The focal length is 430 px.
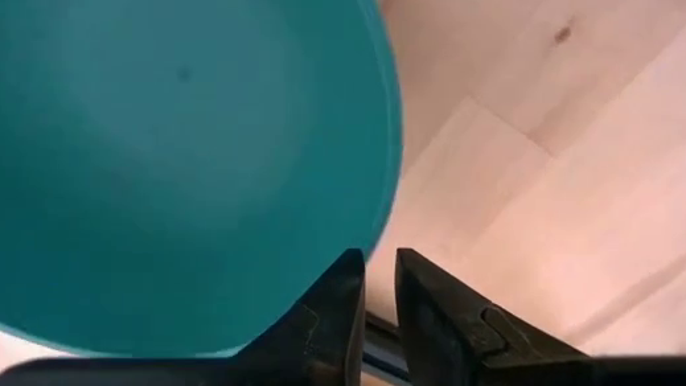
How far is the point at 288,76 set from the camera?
14.6 cm

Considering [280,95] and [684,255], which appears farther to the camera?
[684,255]

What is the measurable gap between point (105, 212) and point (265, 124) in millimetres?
71

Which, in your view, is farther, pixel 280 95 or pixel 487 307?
pixel 280 95

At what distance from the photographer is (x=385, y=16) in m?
0.145

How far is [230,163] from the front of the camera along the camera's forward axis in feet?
0.540

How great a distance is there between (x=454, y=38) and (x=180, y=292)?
0.435 feet

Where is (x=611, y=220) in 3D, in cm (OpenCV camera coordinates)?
(11.5, 1.2, 18.0)

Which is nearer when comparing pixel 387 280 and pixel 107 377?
pixel 107 377

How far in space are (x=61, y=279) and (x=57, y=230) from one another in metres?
0.019

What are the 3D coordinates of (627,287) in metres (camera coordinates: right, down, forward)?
(0.134, 0.044, 0.198)

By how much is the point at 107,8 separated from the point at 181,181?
0.212ft

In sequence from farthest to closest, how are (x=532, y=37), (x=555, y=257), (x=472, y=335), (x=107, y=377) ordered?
1. (x=555, y=257)
2. (x=532, y=37)
3. (x=472, y=335)
4. (x=107, y=377)

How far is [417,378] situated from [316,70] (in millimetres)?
95

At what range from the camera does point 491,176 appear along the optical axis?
172 mm

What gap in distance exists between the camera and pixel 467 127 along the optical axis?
16.3cm

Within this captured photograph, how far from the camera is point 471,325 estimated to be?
0.065 m

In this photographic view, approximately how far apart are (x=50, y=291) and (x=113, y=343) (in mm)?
29

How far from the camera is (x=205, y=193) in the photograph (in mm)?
169

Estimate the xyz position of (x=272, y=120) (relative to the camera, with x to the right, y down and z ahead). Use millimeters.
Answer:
(-25, -26, 155)

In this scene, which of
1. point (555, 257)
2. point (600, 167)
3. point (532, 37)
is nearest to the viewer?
point (532, 37)

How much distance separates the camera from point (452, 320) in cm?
6.7

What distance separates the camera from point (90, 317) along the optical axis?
0.146m
